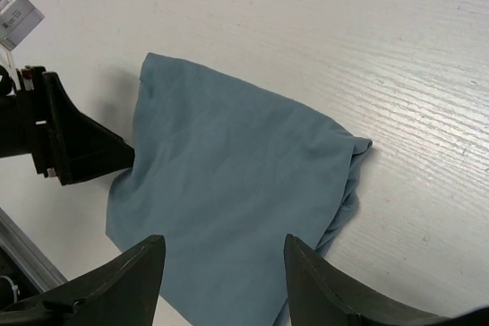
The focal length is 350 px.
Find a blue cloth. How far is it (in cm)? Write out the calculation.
Position in the image: (241, 167)
Opposite edges: (161, 293), (273, 93)
Span in the image = sqrt((273 - 161)**2 + (293 - 93)**2) = 229 px
Actual span ~ 22.9 cm
Distance from the camera = focal length * actual span / span in the image = 350 * 22.9 / 229 = 35.0 cm
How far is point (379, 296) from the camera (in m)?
0.085
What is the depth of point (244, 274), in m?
0.319
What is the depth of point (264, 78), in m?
0.330
